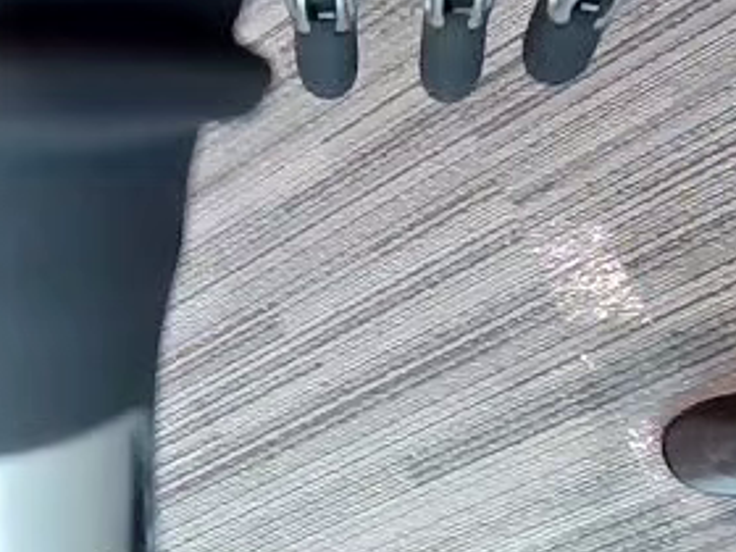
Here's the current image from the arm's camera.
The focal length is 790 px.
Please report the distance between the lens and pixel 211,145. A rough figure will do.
Roughly 66 centimeters.

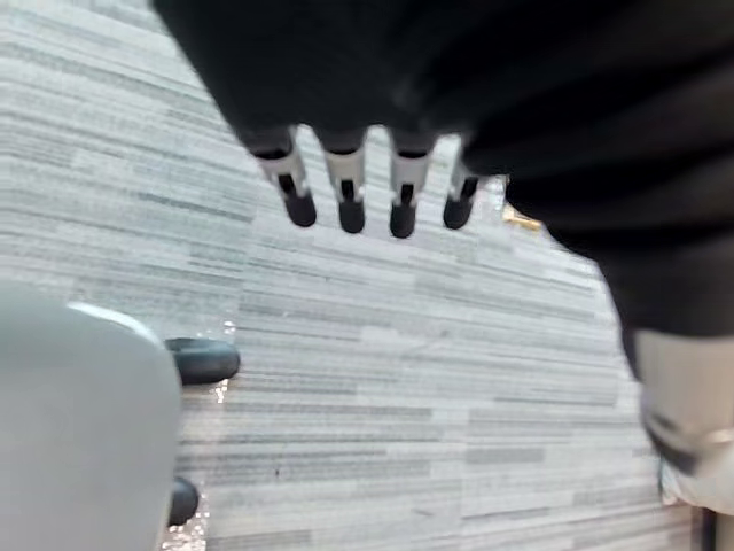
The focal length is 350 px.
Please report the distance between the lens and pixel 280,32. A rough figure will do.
Roughly 13 centimeters.

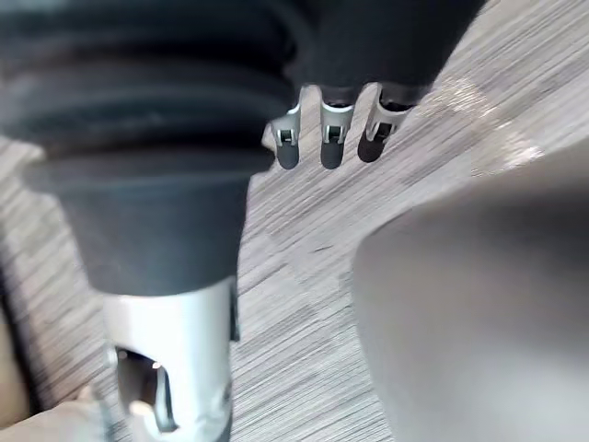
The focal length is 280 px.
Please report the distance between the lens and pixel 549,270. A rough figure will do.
Roughly 9 centimeters.

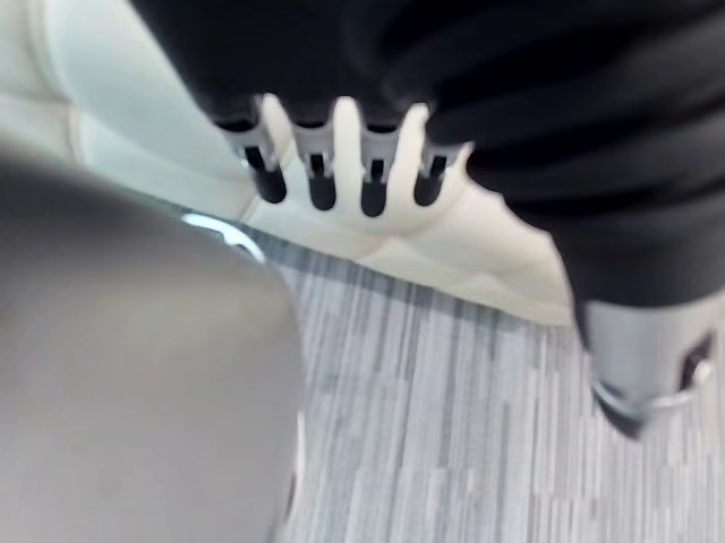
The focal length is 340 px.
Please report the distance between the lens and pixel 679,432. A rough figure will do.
Roughly 114 centimeters.

